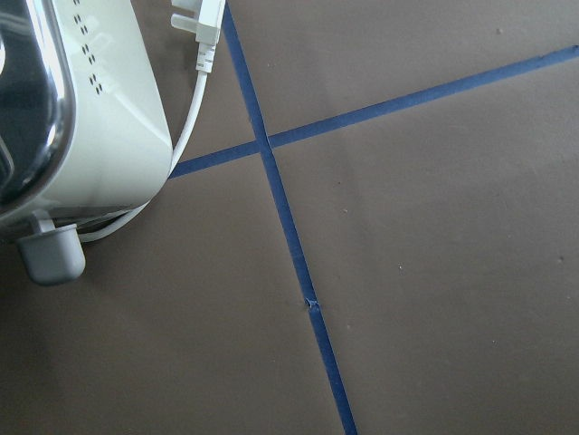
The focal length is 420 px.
* **farther of pixel column 74, row 80 and pixel column 24, row 381:** Pixel column 24, row 381.
* **sensor-to-pixel column 9, row 120 distance:** 15.0 cm.
* **distance from camera to pixel column 526, row 100:** 33.7 cm.
* **range to pixel column 291, row 100:** 33.2 cm.
* **distance pixel column 64, row 410 to pixel column 291, row 100:** 30.7 cm.
